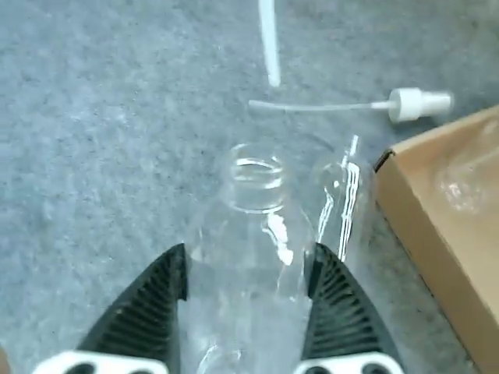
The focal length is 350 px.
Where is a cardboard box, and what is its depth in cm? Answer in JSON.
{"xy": [409, 194], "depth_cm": 19.2}
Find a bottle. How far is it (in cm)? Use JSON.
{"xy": [341, 178], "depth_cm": 23.6}
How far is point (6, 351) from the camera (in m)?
0.174
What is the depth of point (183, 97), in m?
0.254
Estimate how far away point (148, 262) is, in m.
0.200
